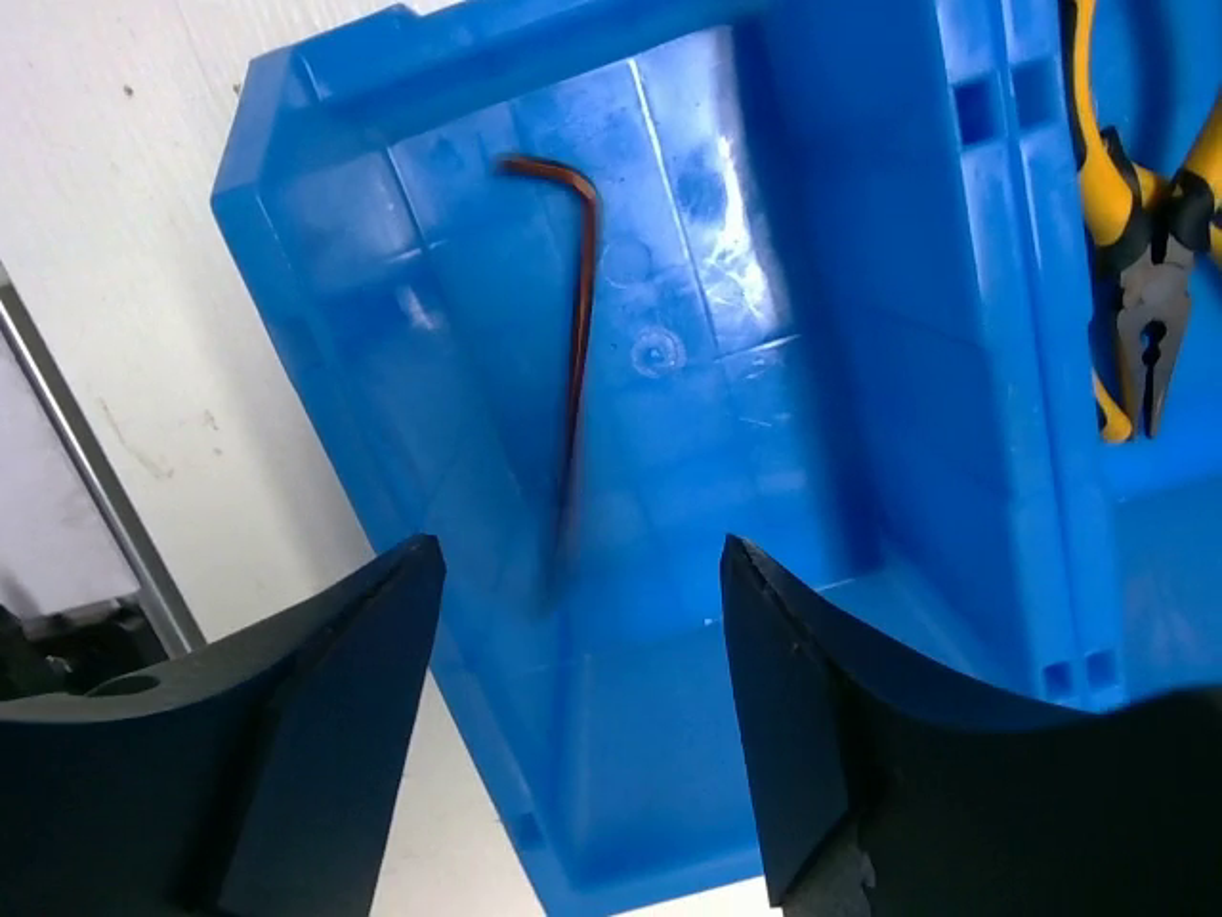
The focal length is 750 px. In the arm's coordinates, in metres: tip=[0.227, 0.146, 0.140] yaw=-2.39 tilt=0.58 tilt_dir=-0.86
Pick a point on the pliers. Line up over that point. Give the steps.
Pliers: at (1148, 249)
Where the gripper would land: (585, 409)
Offset right in the picture ≈ 0.178 m
Offset up in the picture ≈ 0.058 m
Picture right, in the arm's axes = (cos(yaw), sin(yaw)) = (cos(-2.39), sin(-2.39)) = (-0.731, -0.683)
Picture up, in the arm's axes = (-sin(yaw), cos(yaw)) = (0.683, -0.731)
Move = offset right · picture right + offset up · picture up = 0.178 · (-0.731, -0.683) + 0.058 · (0.683, -0.731) = (-0.091, -0.164) m
Target = tip + move = (0.227, 0.146) + (-0.091, -0.164) = (0.136, -0.018) m
Length of the move = √((-0.091)² + (-0.164)²) = 0.188 m
Lined up to begin with (within 0.02 m)? 0.188 ≥ 0.02, so no
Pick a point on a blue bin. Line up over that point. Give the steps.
Blue bin: at (837, 373)
Where the gripper would land: (585, 409)
Offset right in the picture ≈ 0.089 m
Offset up in the picture ≈ 0.014 m
Picture right, in the arm's axes = (cos(yaw), sin(yaw)) = (cos(-2.39), sin(-2.39)) = (-0.731, -0.683)
Picture up, in the arm's axes = (-sin(yaw), cos(yaw)) = (0.683, -0.731)
Move = offset right · picture right + offset up · picture up = 0.089 · (-0.731, -0.683) + 0.014 · (0.683, -0.731) = (-0.055, -0.071) m
Target = tip + move = (0.227, 0.146) + (-0.055, -0.071) = (0.172, 0.075) m
Length of the move = √((-0.055)² + (-0.071)²) = 0.090 m
Lined up to begin with (within 0.02 m)? 0.090 ≥ 0.02, so no
